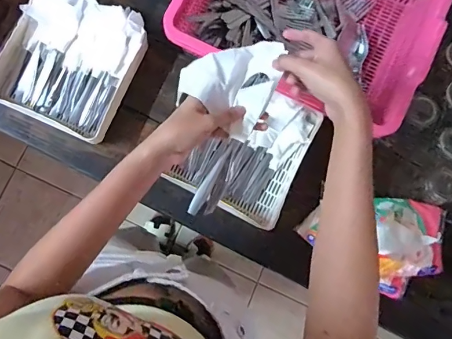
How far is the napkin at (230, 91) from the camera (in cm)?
48.1
